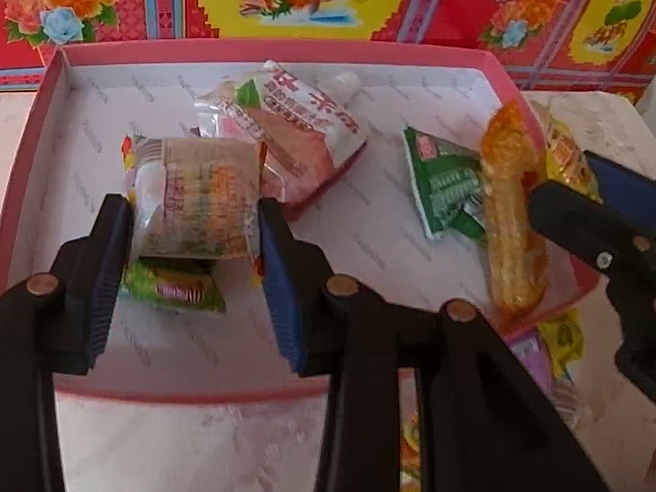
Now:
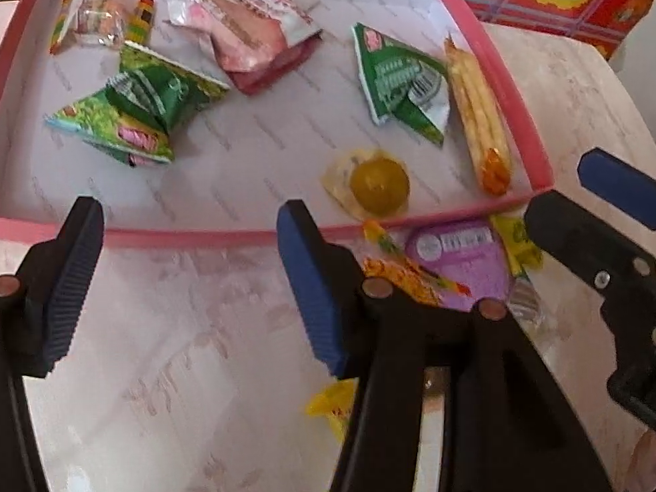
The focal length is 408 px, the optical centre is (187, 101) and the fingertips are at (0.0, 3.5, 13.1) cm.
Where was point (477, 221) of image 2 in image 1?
[524, 332]
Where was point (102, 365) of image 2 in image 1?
out of view
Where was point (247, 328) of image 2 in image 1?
[293, 465]
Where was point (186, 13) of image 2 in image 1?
[218, 127]
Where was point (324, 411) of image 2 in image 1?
out of view
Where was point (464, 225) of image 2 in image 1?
[512, 337]
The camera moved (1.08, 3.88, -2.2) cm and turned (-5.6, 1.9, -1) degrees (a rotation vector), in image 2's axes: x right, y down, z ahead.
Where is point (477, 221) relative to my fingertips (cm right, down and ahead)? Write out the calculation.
In image 1: (524, 332)
Lens distortion: too large to triangulate
Depth by eye ≈ 14.9 cm
Right of the camera ≈ 13.5 cm
Down from the camera ≈ 5.6 cm
From the fingertips = (right, down, depth) − fingertips = (13.5, 5.6, 14.9) − (0.0, 3.5, 13.1) = (13.5, 2.1, 1.8) cm
Between the fingers? no
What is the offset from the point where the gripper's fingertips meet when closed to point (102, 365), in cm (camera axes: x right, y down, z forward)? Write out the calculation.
In image 1: out of view, so can't triangulate
Depth by eye ≈ 12.9 cm
Right of the camera ≈ -3.2 cm
Down from the camera ≈ 10.0 cm
From the fingertips = (right, down, depth) − fingertips = (-3.2, 10.0, 12.9) − (0.0, 3.5, 13.1) = (-3.2, 6.5, -0.2) cm
Between the fingers? no
